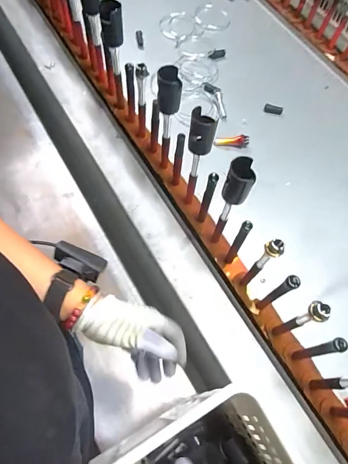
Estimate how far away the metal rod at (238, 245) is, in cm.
57.9
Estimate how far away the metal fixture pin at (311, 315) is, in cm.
50.8
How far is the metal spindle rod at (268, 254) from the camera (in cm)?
54.6
